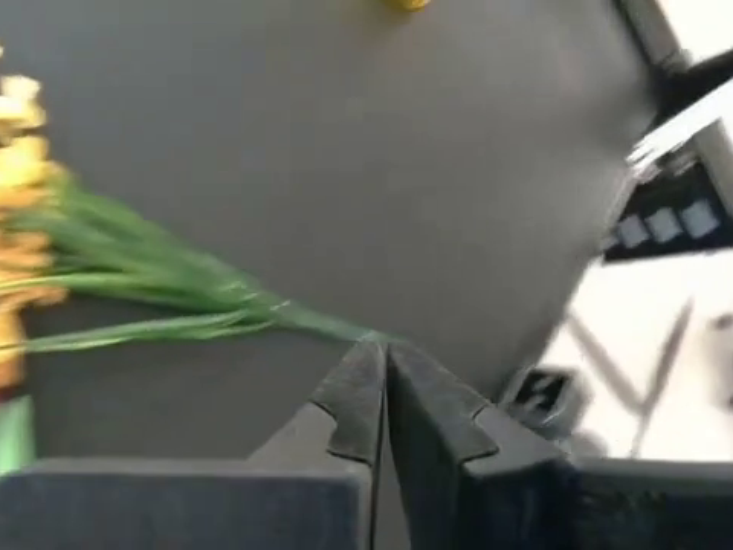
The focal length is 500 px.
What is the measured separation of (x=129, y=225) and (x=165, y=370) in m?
0.078

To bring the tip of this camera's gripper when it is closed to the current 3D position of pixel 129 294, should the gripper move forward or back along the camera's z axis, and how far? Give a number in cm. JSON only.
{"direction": "forward", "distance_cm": 13.0}

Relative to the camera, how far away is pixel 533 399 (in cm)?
37.0

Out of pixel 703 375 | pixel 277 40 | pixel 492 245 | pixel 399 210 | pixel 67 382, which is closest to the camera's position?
pixel 67 382

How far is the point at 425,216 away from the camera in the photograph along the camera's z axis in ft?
1.212

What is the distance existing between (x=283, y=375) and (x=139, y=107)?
170 millimetres

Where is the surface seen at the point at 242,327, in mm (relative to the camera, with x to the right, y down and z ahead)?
(-71, 30, 280)

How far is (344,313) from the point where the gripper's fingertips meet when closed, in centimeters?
21.4

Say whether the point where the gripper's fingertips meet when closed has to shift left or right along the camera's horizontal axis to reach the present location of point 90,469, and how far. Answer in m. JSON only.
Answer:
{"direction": "left", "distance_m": 0.025}

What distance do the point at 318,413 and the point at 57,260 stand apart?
0.205 m

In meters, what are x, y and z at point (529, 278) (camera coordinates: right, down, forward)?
(0.138, 0.003, 0.429)

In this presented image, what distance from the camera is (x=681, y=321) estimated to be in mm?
2277

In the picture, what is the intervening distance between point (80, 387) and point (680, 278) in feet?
8.549

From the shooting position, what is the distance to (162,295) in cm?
24.9

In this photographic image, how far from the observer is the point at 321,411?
0.071 meters

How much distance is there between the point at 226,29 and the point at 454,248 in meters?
0.217

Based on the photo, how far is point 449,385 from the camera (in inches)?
3.22

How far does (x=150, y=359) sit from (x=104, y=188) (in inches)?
3.61

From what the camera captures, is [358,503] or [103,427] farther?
[103,427]

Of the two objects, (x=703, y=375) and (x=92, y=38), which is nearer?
(x=92, y=38)

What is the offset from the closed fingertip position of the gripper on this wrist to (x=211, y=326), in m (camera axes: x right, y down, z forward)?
(-0.090, 0.008, 0.159)

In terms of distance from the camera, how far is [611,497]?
0.118 feet

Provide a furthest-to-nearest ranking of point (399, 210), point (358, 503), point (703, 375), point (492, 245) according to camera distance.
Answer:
point (703, 375)
point (492, 245)
point (399, 210)
point (358, 503)

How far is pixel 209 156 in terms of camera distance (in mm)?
282

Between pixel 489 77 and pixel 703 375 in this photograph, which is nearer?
pixel 489 77

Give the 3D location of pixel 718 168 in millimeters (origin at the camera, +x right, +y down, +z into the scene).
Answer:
(434, -131, 630)

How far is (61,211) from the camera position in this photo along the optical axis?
0.737 ft
